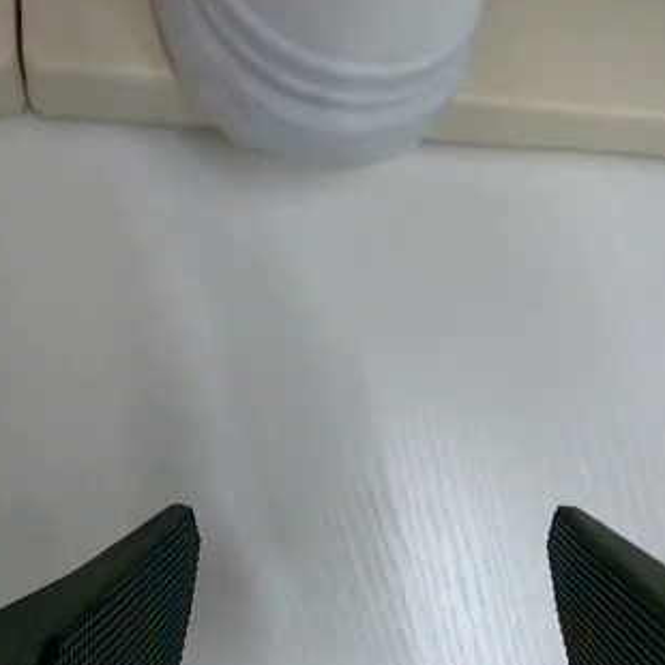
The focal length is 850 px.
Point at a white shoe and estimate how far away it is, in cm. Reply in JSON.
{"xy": [318, 26], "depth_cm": 16.9}
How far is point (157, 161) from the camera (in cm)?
21.6
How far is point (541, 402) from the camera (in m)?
0.245
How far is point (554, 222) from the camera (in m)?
0.252
